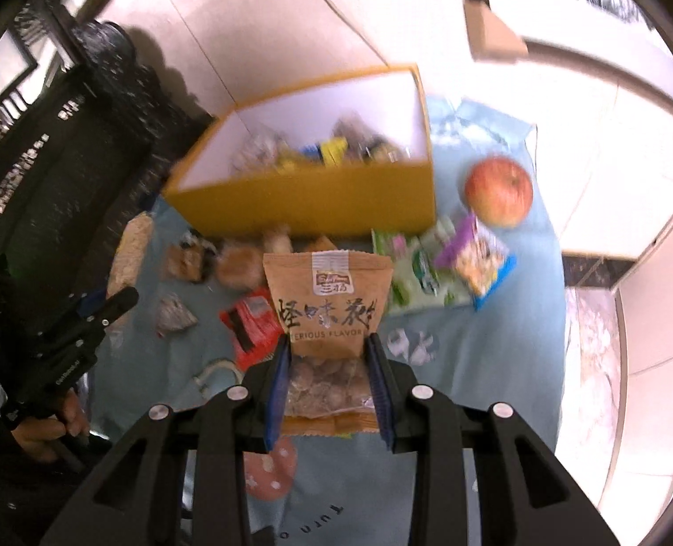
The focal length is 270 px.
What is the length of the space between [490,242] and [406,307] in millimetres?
106

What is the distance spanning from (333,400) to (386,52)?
487mm

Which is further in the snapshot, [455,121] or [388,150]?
[455,121]

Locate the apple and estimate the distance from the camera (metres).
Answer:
(499, 191), 0.222 metres

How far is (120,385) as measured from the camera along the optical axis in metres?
0.31

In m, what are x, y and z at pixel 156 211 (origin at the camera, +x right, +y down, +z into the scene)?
(-0.369, -0.126, 0.462)

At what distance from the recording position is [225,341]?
1.007ft

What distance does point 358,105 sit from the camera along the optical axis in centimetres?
36.3

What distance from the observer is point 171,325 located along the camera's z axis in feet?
1.04

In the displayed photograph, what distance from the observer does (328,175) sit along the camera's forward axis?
222 millimetres

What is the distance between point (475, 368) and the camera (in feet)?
0.70

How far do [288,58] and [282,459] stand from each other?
0.59 m

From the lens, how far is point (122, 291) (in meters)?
0.17

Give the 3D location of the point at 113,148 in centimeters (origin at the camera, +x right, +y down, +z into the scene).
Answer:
(-47.8, -27.0, 39.1)

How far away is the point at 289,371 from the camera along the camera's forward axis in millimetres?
107

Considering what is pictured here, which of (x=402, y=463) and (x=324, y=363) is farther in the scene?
(x=402, y=463)

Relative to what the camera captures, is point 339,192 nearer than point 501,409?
No

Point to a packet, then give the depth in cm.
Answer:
(477, 260), 23.0 cm

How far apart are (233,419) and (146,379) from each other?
1.203 ft
